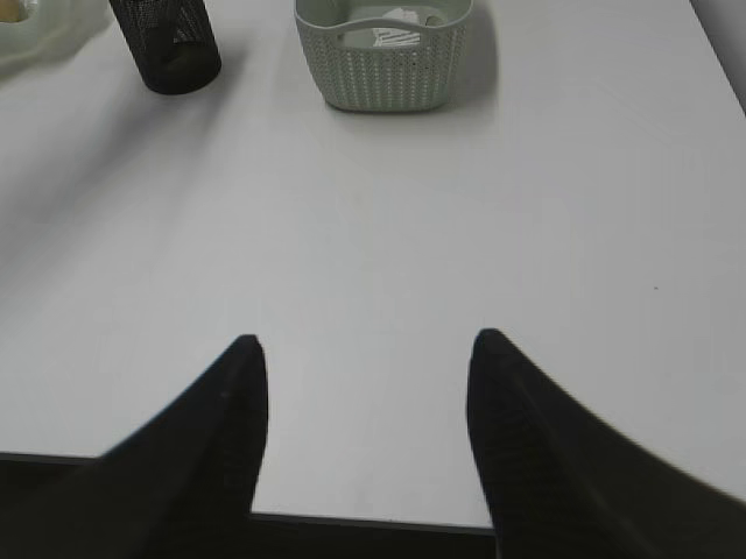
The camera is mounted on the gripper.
Along the approach axis only, how far from the fingertips to the basket at x=374, y=63?
Roughly 0.393 metres.

Are the gripper and the basket at x=374, y=63 aligned to within 0.04 metres?
Yes.

